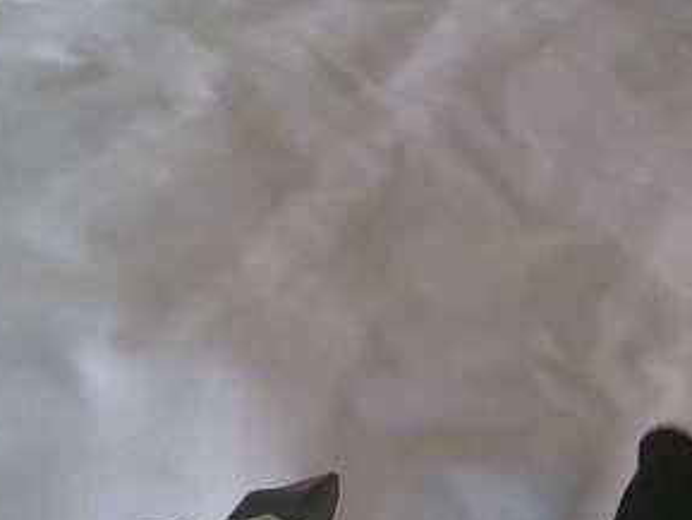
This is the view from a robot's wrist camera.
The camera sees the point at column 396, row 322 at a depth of 337 millimetres.
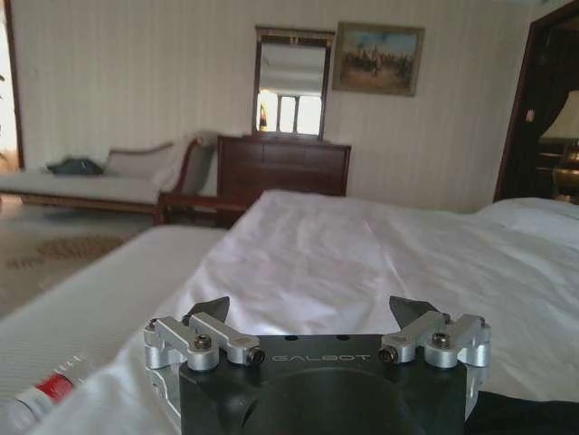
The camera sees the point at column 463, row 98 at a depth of 3383 millimetres.
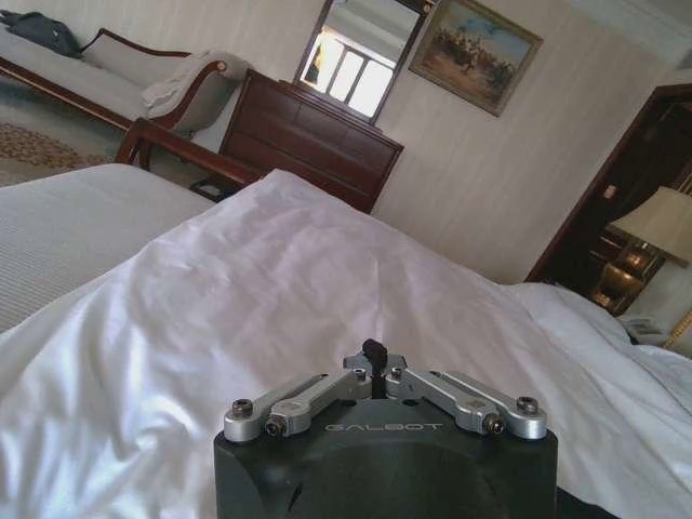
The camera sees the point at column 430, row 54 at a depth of 3130 millimetres.
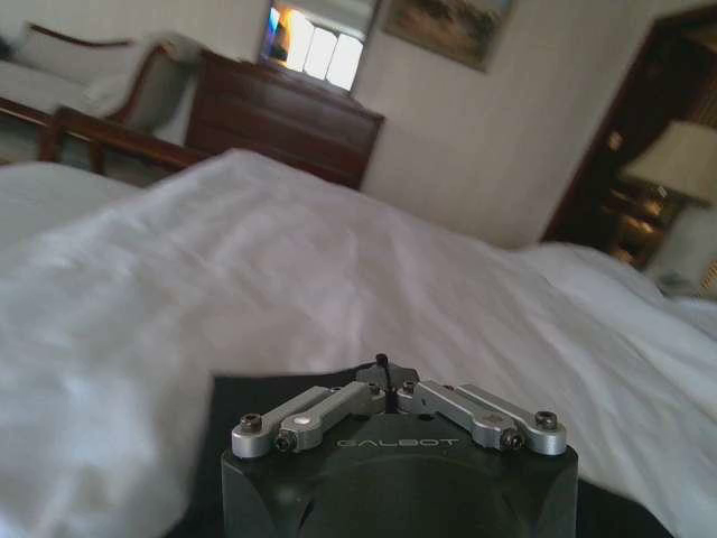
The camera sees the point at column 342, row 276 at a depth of 692 millimetres.
